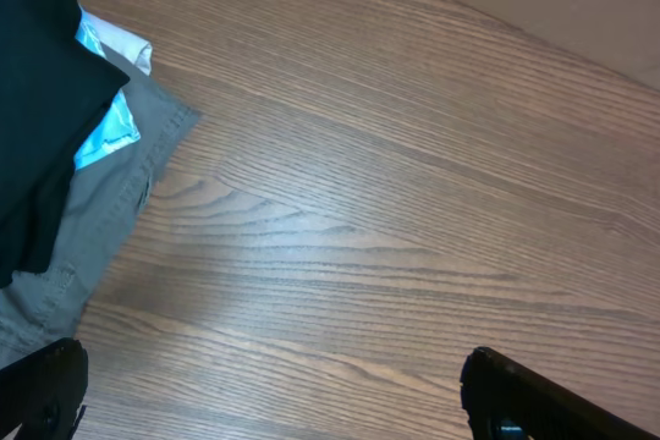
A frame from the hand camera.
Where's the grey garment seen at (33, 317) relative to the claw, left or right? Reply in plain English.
Measured against the claw, the grey garment seen at (33, 317) lies left.
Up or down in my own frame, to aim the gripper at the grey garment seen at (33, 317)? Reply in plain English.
To aim directly at the grey garment seen at (33, 317), the end effector must shift, in its own frame, down.
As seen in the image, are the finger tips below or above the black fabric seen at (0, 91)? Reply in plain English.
The finger tips appear below the black fabric seen at (0, 91) in the image.
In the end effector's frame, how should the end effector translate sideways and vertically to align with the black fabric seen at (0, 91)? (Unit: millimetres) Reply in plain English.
The sideways and vertical offset from the gripper's axis to the black fabric seen at (0, 91) is 148 millimetres left and 42 millimetres up.
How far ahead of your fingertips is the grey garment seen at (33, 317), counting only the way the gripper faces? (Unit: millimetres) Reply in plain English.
Along the tool axis, the grey garment seen at (33, 317) sits beyond the tool tip by 136 millimetres.
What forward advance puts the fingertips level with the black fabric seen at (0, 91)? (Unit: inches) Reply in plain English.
The approach depth from the fingertips to the black fabric seen at (0, 91) is about 5.8 inches.
